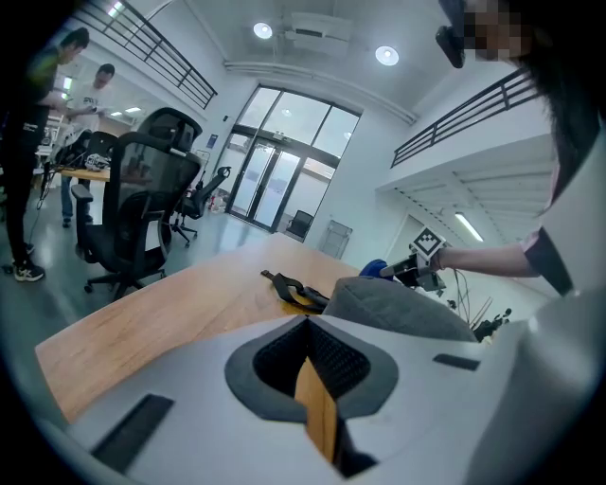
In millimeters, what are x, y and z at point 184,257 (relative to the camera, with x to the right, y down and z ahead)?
(-1357, 151, 1330)

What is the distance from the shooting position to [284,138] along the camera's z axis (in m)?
3.62

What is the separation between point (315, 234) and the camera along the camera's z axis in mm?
3809

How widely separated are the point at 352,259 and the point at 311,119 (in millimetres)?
4328

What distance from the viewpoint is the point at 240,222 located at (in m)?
3.91

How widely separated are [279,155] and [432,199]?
13.930 ft

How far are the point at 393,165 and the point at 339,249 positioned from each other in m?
2.77

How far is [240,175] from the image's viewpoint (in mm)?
3909

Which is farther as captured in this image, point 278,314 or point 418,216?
point 418,216

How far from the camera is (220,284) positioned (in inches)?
10.09

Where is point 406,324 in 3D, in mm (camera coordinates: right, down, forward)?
(129, 102, 144)

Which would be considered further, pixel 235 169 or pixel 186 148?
pixel 235 169

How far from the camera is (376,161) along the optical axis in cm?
337.5

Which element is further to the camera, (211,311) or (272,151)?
(272,151)

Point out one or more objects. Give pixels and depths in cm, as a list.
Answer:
- backpack (398, 303): 17.7 cm

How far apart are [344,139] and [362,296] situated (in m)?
4.71

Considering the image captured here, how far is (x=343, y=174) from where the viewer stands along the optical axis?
139.28 inches

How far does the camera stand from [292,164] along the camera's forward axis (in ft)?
12.56
